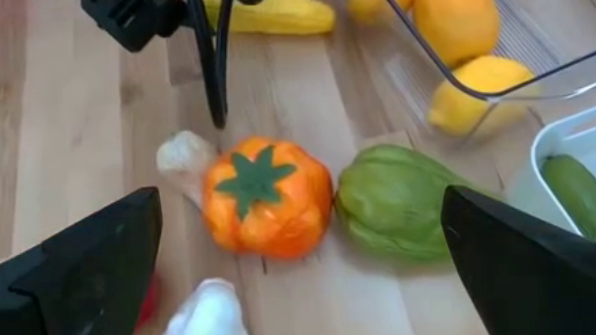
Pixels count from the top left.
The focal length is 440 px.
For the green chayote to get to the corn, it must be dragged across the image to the left.
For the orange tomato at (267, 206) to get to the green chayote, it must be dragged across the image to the right.
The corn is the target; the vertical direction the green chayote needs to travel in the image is up.
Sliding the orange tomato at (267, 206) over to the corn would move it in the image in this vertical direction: up.
